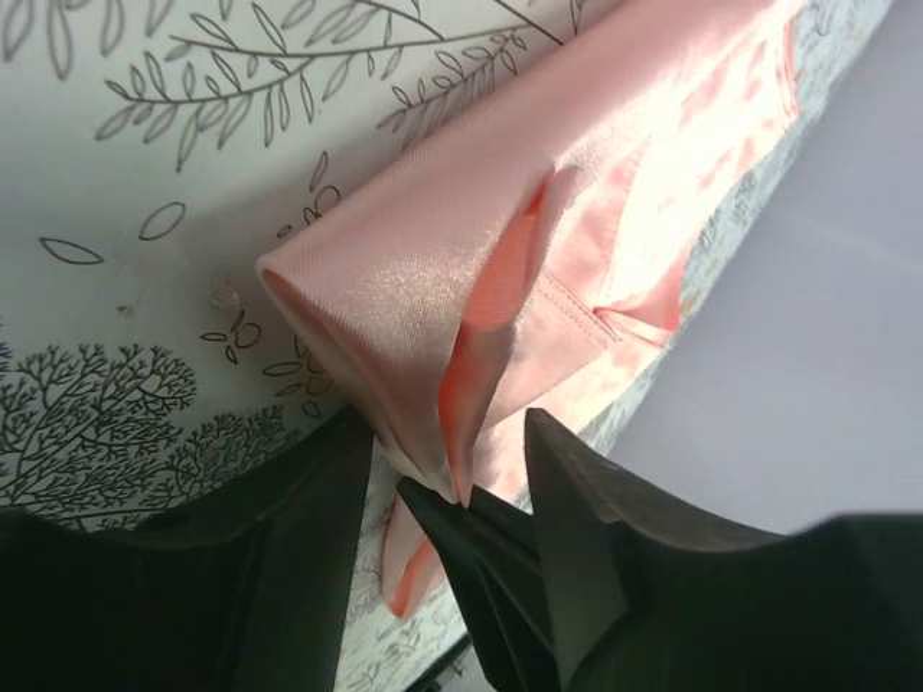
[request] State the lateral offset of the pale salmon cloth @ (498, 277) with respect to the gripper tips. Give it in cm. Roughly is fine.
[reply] Right: 1 cm
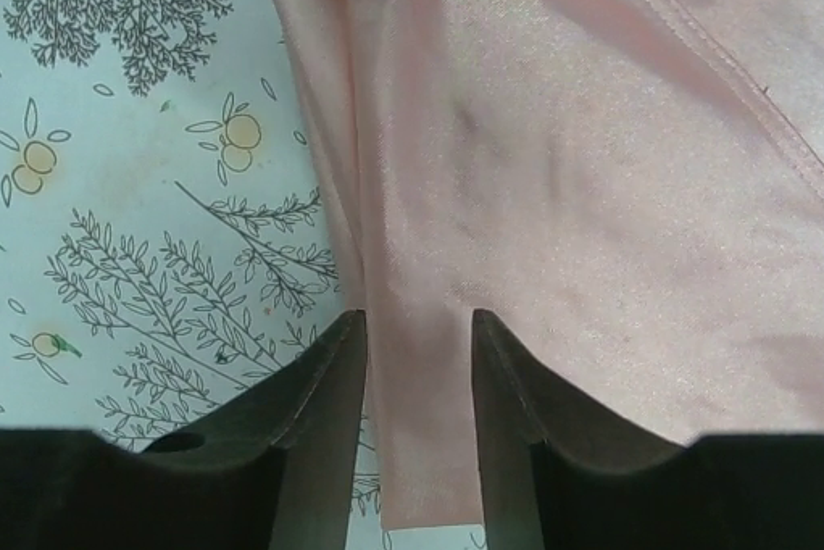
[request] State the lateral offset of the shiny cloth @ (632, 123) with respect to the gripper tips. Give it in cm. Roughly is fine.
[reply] Right: 6 cm
